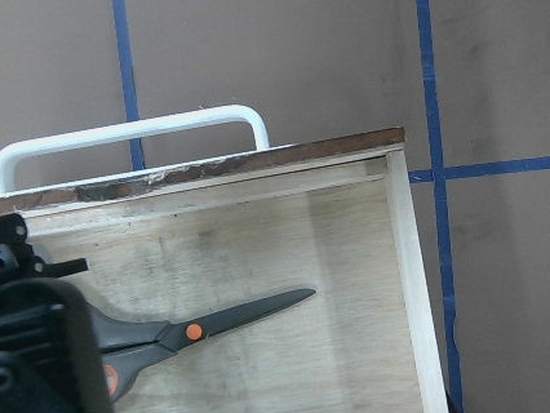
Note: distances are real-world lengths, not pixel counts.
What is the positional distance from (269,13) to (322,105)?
0.276 feet

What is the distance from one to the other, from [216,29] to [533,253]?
31.7 centimetres

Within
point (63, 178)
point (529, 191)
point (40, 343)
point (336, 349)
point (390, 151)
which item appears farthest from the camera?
point (63, 178)

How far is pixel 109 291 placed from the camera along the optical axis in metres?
0.40

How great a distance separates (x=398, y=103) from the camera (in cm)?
47.6

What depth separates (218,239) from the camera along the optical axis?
388 millimetres

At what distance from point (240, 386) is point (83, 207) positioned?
14.8 centimetres

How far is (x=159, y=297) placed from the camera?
392 millimetres

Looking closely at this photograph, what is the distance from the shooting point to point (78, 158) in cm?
50.9

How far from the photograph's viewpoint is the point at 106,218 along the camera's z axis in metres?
0.36

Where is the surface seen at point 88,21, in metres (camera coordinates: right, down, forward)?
(-0.151, -0.150, 0.497)

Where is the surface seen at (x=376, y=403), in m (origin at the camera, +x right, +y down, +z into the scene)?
(0.064, 0.124, 0.371)

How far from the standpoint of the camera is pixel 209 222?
1.278 feet

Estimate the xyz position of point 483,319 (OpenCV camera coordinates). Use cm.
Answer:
(17.3, 9.4, 48.4)

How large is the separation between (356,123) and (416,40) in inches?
3.17

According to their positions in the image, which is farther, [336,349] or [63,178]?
[63,178]

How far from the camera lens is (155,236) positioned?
0.39 metres

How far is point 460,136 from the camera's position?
1.552ft

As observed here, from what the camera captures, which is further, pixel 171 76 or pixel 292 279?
pixel 171 76

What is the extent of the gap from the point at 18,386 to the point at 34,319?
20mm

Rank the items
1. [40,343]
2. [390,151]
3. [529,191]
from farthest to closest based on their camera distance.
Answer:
[529,191]
[390,151]
[40,343]

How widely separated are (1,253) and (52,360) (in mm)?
72

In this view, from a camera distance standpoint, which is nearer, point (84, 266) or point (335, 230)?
point (84, 266)
